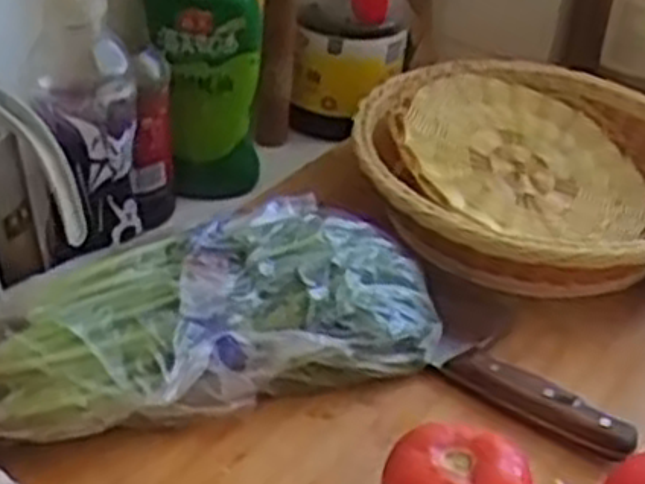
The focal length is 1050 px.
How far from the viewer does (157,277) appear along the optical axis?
0.636m

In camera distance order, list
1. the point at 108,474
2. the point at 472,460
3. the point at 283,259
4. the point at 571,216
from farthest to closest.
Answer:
the point at 571,216, the point at 283,259, the point at 108,474, the point at 472,460

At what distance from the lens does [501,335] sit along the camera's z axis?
74.0 cm

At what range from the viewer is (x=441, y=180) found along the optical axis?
0.794 meters

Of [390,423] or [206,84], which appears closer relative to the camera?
[390,423]

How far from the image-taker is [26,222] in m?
0.718

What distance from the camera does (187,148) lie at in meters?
0.870

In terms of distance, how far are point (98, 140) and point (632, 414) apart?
1.311 ft

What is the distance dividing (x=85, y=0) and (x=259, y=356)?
251 mm

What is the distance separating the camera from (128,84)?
0.725 meters

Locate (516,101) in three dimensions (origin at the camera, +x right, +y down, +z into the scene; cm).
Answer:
(16.7, -12.1, 90.3)

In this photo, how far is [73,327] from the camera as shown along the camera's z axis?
1.968 feet

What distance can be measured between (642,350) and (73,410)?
0.377 meters

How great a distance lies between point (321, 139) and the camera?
101.2 cm

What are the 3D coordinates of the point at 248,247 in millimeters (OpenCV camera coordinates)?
(-46, 3, 660)

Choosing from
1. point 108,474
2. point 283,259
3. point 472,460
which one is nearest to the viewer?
point 472,460

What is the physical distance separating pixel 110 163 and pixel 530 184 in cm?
32.6

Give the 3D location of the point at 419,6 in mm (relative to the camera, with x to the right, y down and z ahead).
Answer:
(94, -227, 1022)

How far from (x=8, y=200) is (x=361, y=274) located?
236 mm

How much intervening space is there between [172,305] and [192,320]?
0.015 metres

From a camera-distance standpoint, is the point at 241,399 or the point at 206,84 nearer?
the point at 241,399

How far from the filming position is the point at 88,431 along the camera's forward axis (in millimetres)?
614
